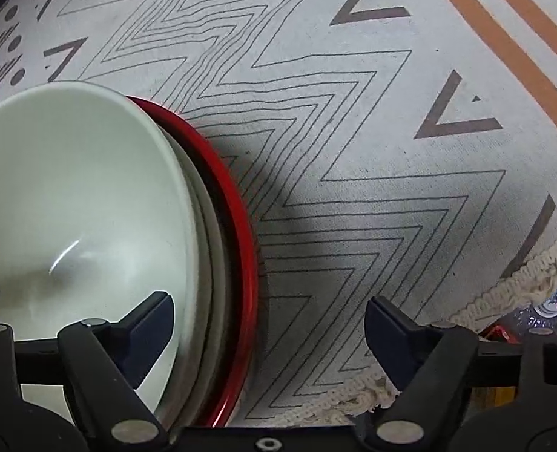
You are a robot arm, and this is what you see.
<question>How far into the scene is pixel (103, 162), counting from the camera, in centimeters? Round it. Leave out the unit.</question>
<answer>17</answer>
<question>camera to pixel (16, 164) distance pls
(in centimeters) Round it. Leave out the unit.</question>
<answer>16</answer>
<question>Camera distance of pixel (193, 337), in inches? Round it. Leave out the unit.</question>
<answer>4</answer>
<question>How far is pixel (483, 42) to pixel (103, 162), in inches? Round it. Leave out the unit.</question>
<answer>8</answer>
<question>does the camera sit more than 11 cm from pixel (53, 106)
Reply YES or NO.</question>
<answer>YES.</answer>
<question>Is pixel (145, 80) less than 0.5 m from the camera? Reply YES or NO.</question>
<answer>YES.</answer>
